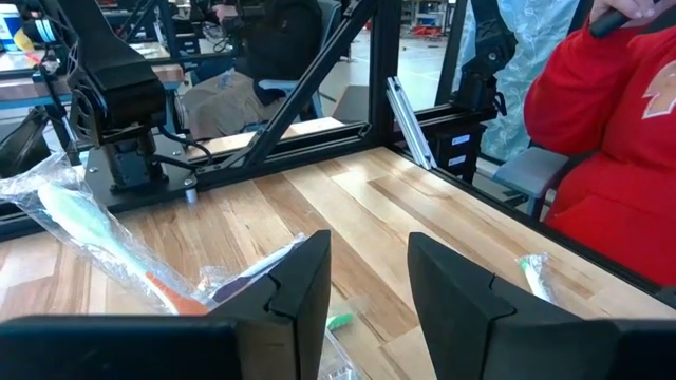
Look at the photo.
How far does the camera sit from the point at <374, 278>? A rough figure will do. 31 cm.
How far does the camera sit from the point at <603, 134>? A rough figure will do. 61 cm.
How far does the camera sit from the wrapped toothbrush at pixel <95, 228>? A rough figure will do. 14 cm.
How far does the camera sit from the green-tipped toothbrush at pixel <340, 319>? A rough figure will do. 26 cm.
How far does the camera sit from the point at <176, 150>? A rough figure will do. 49 cm.
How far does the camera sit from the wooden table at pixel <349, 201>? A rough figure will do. 43 cm.
